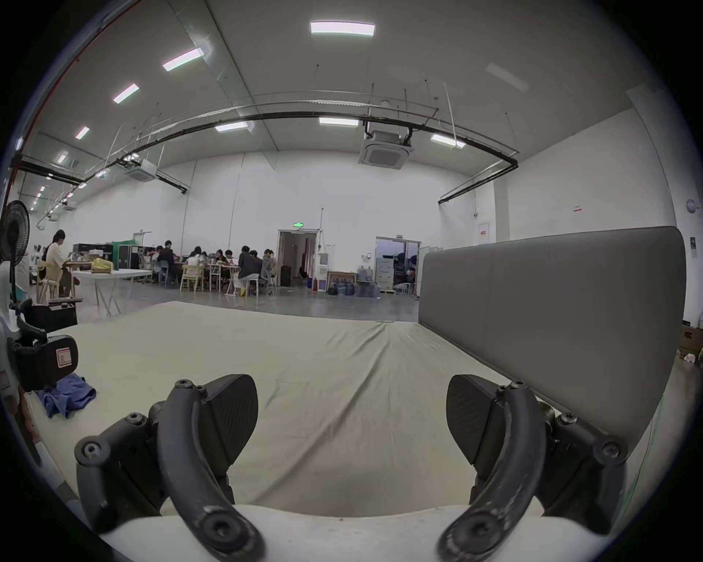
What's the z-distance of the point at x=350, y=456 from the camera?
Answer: 0.30 metres
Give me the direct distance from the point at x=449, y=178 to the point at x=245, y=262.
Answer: 8.13 metres
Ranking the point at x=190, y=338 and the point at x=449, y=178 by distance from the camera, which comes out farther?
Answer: the point at x=449, y=178
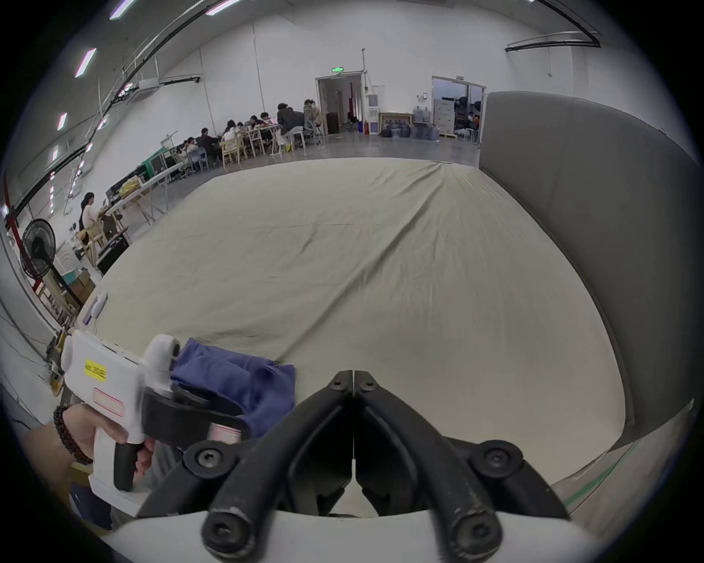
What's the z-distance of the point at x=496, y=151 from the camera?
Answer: 0.76 metres
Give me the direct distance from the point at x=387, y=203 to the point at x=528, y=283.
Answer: 0.48 metres
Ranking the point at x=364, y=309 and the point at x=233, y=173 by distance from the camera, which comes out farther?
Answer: the point at x=233, y=173
